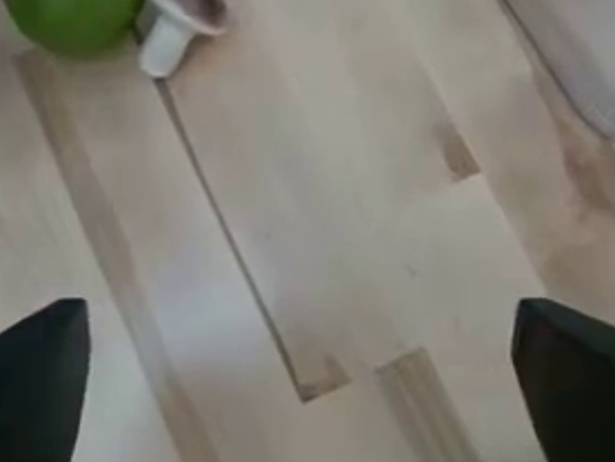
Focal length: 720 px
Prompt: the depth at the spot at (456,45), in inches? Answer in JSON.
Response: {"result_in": 10.0}

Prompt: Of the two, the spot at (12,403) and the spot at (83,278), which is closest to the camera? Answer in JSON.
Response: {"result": "spot at (12,403)"}

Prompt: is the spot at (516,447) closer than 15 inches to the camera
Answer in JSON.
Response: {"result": true}

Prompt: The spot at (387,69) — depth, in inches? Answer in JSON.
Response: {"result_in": 10.0}

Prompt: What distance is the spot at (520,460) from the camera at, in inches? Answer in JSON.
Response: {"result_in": 9.1}

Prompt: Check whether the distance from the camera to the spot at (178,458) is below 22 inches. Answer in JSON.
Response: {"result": true}

